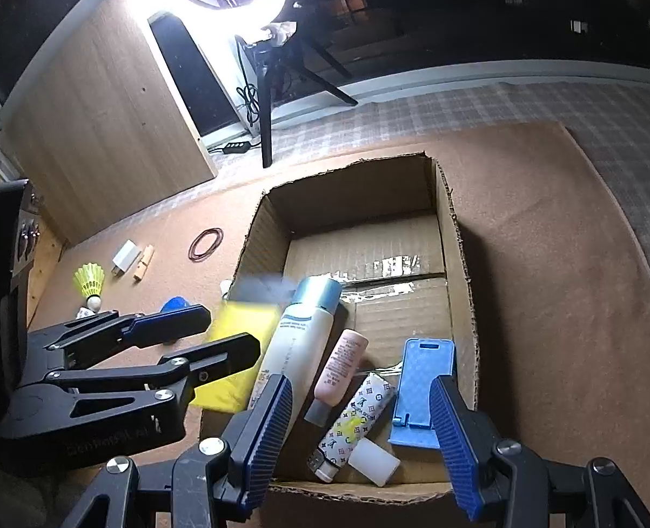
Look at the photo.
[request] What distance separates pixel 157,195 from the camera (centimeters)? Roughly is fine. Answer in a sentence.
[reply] Pixel 157,195 is at a depth of 59 cm.
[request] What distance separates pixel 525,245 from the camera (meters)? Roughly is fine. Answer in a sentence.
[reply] The distance from the camera to pixel 525,245 is 0.25 m.
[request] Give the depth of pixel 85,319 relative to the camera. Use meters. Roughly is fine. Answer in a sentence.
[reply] From the lens, pixel 85,319 is about 0.18 m away.
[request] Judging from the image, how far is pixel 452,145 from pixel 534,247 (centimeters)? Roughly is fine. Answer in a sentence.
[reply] Taking depth into account, pixel 452,145 and pixel 534,247 are 18 cm apart.
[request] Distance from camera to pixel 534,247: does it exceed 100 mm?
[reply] Yep.
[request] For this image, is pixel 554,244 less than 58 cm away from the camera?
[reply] Yep.
